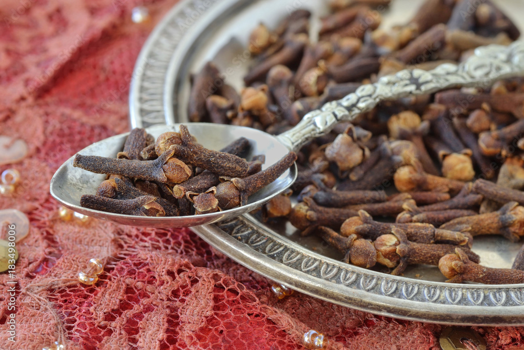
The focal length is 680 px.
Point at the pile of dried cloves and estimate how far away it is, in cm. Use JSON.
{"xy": [176, 175], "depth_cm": 10.9}
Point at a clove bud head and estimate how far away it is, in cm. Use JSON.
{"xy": [387, 250], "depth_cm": 11.2}
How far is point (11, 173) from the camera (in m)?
0.128
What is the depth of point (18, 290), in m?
0.109
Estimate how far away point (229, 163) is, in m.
0.113
